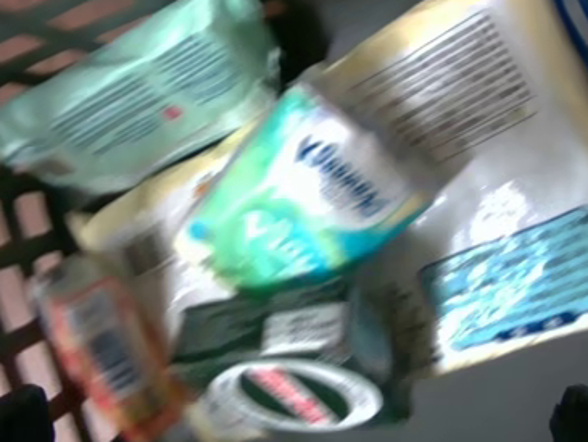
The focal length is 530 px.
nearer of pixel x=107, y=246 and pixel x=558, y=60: Pixel x=558, y=60
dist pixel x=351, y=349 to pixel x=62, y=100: 129 mm
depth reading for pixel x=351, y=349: 153 mm
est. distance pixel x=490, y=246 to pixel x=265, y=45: 102 mm
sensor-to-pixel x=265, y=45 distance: 182 mm
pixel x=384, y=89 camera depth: 172 mm
